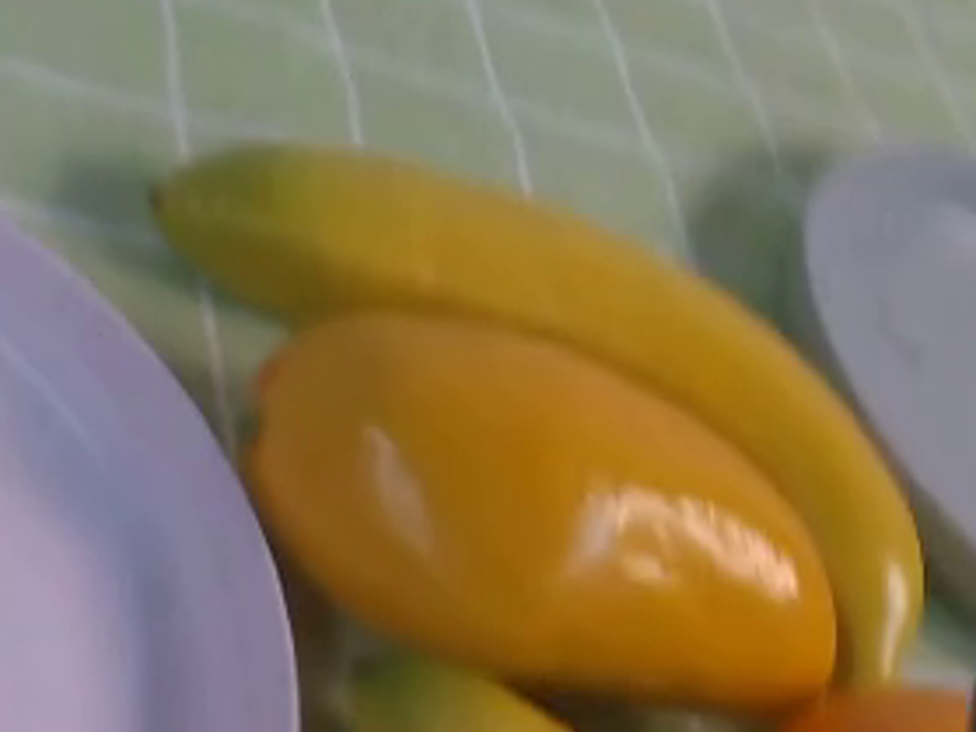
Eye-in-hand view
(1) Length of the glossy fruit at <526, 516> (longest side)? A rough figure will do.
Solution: approx. 109 mm
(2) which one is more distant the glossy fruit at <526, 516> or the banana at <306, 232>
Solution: the banana
